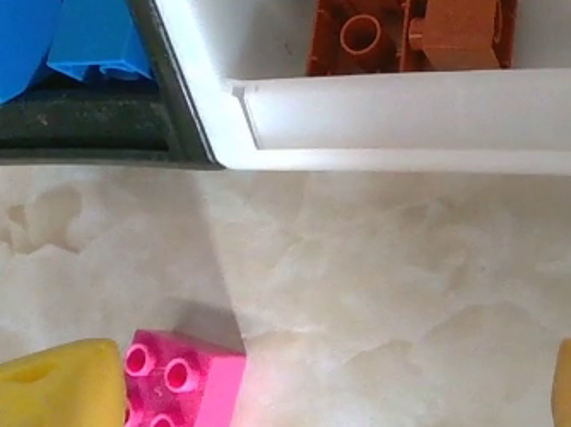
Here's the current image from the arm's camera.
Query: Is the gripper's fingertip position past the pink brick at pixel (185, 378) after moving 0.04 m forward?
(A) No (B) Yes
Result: (A)
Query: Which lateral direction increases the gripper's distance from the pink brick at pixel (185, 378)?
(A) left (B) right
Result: (B)
